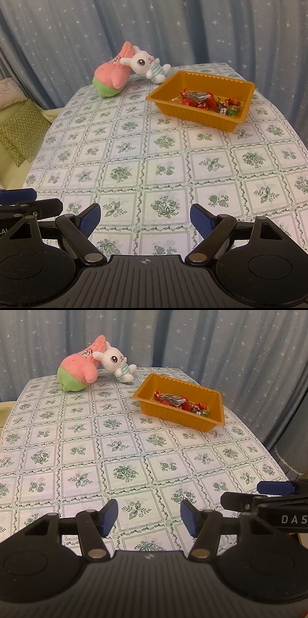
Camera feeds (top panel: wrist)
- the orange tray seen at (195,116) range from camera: 44.1 centimeters
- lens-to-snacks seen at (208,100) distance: 47.3 centimeters
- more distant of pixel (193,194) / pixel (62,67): Pixel (62,67)
